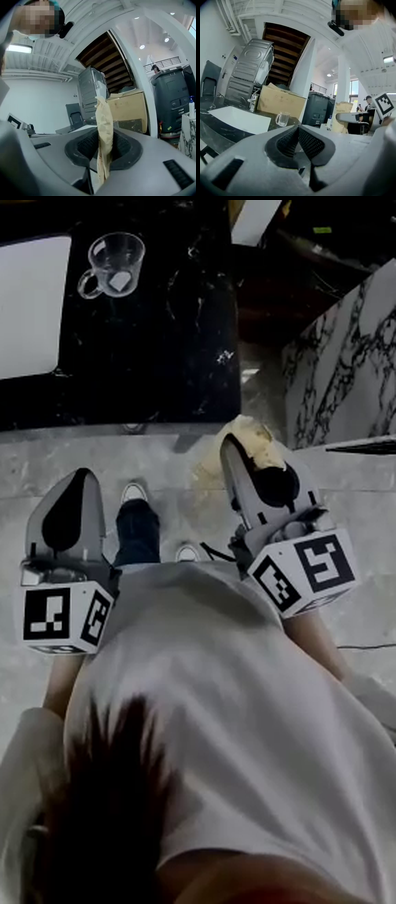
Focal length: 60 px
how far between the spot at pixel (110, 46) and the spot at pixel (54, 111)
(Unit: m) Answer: 2.91
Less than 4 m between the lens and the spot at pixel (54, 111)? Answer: Yes
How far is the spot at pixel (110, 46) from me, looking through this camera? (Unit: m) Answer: 1.32
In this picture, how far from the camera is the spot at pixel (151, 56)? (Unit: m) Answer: 3.18
